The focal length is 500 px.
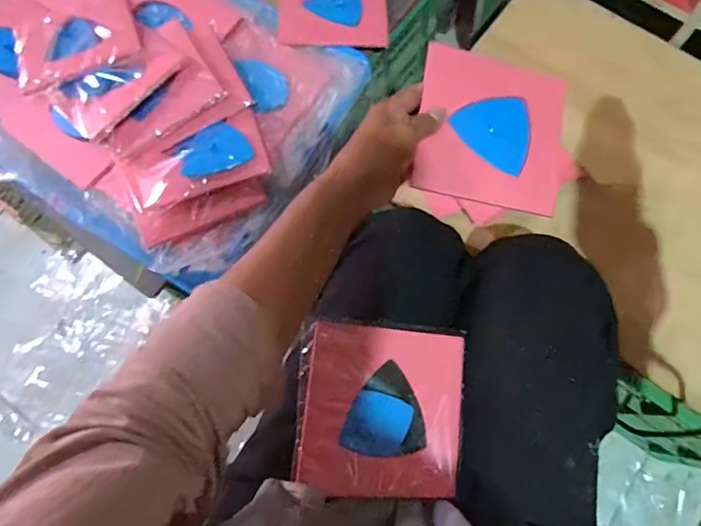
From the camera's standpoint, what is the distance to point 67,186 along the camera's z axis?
2.014 feet

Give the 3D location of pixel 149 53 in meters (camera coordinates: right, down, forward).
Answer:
(-0.233, -0.247, 0.615)

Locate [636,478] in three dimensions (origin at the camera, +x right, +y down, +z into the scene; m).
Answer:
(0.463, 0.349, 0.775)

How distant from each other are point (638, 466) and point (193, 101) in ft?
2.77

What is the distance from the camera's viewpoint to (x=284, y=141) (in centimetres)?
62.1

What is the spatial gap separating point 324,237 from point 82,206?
1.245ft

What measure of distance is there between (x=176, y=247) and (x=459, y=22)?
781 mm

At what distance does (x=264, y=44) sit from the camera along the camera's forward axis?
25.66 inches

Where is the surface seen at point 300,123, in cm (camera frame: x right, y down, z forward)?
(-5.9, -17.1, 62.2)

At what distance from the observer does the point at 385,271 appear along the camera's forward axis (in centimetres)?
51.3

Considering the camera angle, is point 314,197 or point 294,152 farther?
point 294,152

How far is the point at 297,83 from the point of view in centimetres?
62.6

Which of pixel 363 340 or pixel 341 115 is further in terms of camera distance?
pixel 341 115

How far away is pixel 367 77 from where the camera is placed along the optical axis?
24.81 inches

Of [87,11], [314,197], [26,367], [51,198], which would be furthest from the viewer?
[26,367]

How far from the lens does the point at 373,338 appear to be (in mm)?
449

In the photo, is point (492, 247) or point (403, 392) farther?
point (492, 247)

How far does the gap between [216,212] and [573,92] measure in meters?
0.49

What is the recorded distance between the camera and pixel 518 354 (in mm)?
478

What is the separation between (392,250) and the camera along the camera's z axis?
0.53 metres

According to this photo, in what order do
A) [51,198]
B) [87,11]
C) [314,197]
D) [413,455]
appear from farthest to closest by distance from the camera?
[87,11]
[51,198]
[413,455]
[314,197]

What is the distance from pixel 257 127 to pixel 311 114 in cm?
6.6

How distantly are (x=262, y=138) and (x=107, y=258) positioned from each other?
0.739 feet
